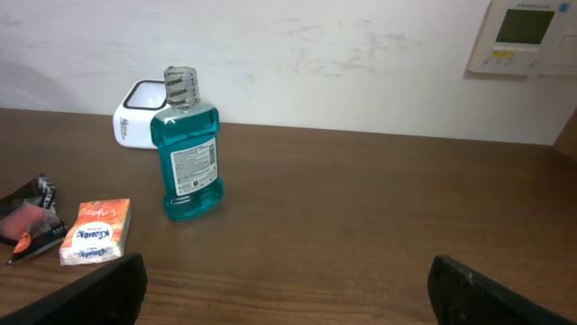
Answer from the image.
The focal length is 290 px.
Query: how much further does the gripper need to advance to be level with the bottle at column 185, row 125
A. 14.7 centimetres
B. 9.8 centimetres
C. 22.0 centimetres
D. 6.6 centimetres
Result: C
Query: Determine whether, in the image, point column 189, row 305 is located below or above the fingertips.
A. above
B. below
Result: B
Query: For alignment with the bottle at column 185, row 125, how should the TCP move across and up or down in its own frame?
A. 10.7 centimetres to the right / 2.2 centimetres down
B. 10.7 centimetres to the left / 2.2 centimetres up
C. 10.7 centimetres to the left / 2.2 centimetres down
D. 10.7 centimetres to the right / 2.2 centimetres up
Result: C
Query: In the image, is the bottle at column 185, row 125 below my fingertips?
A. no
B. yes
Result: A
